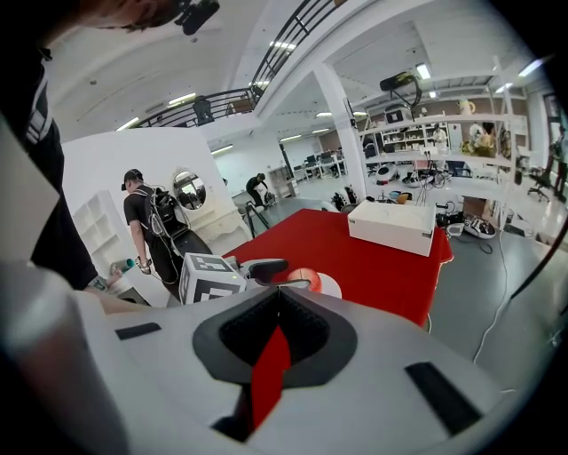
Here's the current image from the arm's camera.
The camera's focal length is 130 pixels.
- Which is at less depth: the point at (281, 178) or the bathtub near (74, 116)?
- bathtub not visible
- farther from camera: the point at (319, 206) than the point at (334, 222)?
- yes
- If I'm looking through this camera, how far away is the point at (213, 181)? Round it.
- 73 in
